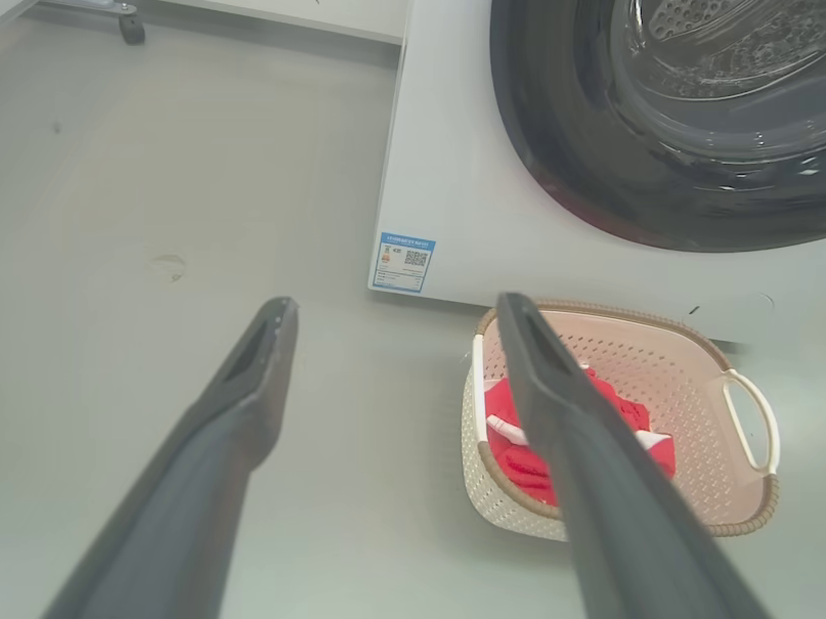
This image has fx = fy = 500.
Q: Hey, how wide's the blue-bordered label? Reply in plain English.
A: Something like 0.065 m.
